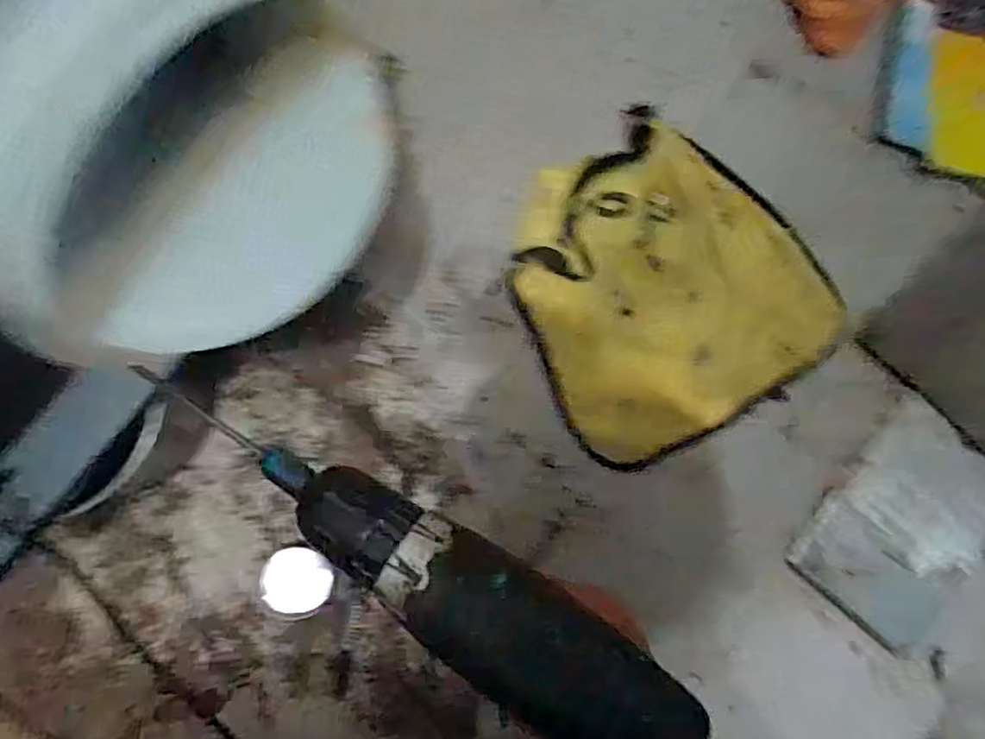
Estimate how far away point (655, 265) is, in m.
0.552
